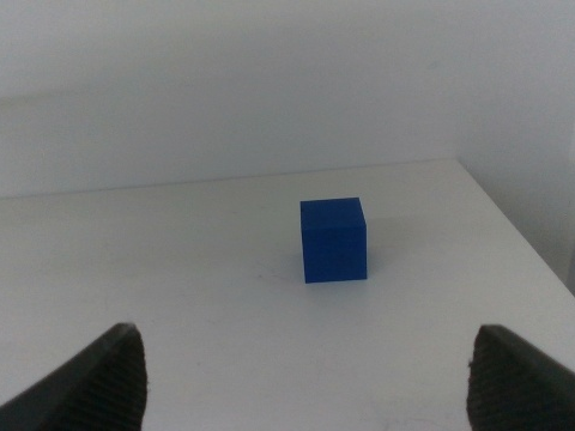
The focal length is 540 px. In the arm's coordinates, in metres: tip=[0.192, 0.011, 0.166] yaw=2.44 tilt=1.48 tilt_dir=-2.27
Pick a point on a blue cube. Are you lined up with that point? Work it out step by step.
Blue cube: pixel (332, 216)
Going straight down, the gripper lands: below the image
Error right in the image ≈ 0.029 m
Error up in the image ≈ 0.307 m
Image right, in the arm's axes = (cos(yaw), sin(yaw)) = (cos(2.44), sin(2.44)) = (-0.764, 0.645)
Image up, in the arm's axes = (-sin(yaw), cos(yaw)) = (-0.645, -0.764)
Move = error right × image right + error up × image up = 0.029 × (-0.764, 0.645) + 0.307 × (-0.645, -0.764) = (-0.220, -0.216) m
Goal = tip + move = (0.192, 0.011) + (-0.220, -0.216) = (-0.028, -0.205) m
Distance to move = √((-0.220)² + (-0.216)²) = 0.308 m
Lined up (within 0.02 m)? 0.308 ≥ 0.02, so no
